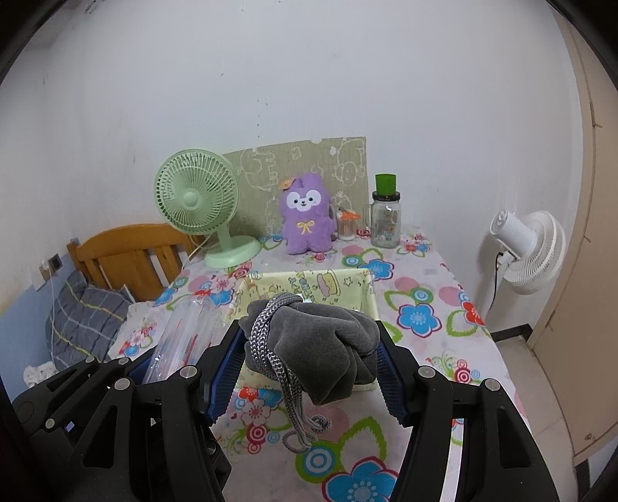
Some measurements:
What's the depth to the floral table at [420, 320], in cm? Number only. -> 36.5
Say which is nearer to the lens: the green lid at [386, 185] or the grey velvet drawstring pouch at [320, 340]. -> grey velvet drawstring pouch
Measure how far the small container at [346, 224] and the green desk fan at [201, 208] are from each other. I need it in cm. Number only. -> 37.3
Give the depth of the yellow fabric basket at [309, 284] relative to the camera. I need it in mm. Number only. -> 367
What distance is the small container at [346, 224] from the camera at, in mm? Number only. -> 632
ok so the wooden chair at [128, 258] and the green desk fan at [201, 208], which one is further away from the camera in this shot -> wooden chair
